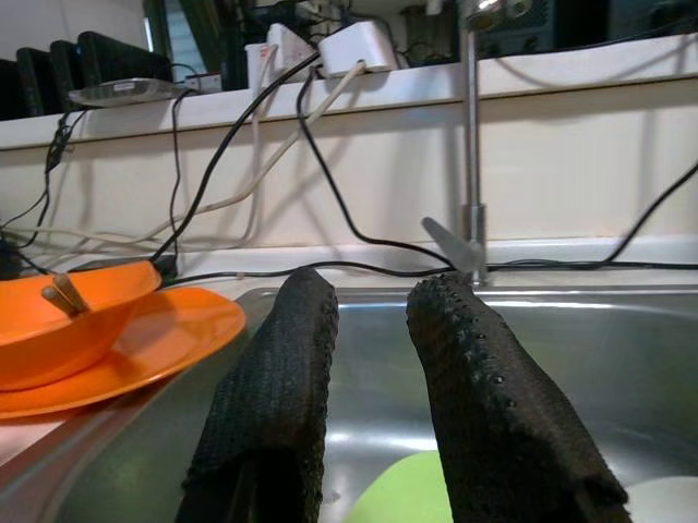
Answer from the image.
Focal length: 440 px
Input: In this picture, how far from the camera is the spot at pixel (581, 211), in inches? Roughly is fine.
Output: The depth is 20 in.
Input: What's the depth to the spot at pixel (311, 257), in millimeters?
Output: It's about 578 mm away.
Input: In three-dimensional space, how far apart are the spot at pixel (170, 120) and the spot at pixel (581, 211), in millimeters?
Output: approx 511 mm
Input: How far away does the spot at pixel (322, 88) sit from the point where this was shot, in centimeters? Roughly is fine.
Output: The camera is 49 cm from the spot at pixel (322, 88).
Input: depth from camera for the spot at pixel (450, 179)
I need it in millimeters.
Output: About 520 mm from the camera.
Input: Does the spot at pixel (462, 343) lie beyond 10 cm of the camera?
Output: Nope
